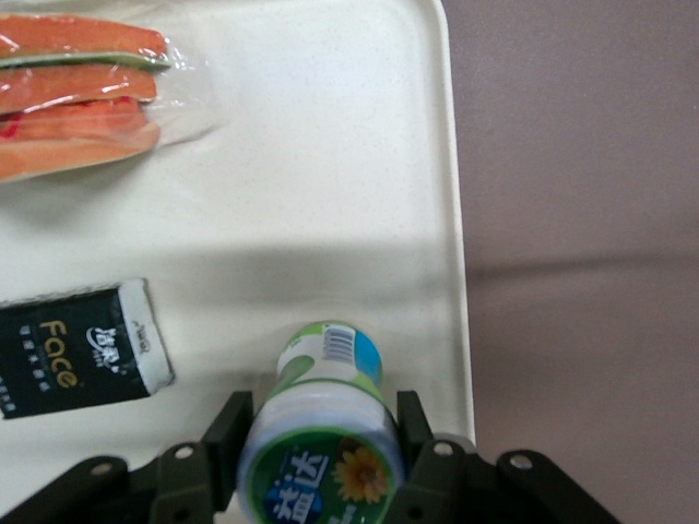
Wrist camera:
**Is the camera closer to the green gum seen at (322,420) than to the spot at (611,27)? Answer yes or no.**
yes

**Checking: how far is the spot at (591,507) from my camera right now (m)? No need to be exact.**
approx. 0.08m

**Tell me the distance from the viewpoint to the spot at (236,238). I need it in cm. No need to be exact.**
approx. 20cm

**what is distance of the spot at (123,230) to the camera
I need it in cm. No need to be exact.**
approx. 20cm

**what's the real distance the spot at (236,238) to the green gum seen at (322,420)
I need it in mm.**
approx. 106mm

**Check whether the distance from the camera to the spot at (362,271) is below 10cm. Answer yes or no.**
no

